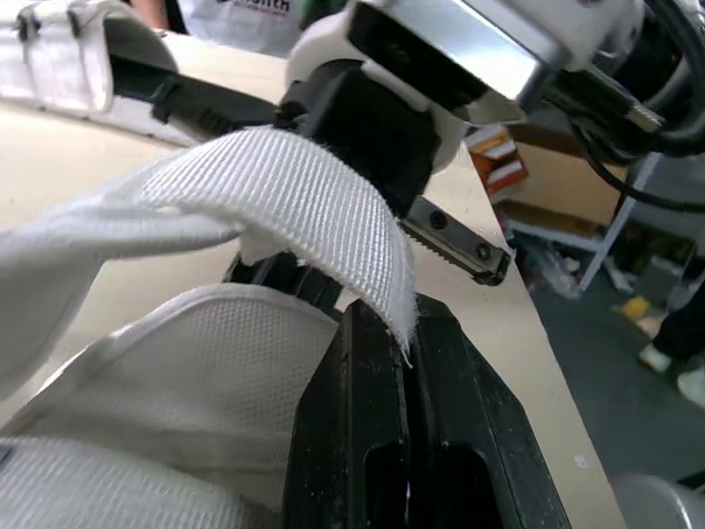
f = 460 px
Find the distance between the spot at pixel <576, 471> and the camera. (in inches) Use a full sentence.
Relative to the camera, the spot at pixel <576, 471> sits at a depth of 6.8 in.
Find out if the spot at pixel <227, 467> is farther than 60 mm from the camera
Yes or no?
Yes
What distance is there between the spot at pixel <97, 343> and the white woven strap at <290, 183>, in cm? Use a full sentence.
The distance separating the spot at pixel <97, 343> and the white woven strap at <290, 183> is roughly 6.6 cm.
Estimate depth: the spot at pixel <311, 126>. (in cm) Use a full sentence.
In this image, the depth of the spot at pixel <311, 126> is roughly 12.5 cm.
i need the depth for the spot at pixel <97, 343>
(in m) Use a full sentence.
From the lens, the spot at pixel <97, 343> is about 0.103 m away.
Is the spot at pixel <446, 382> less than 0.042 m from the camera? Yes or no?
No
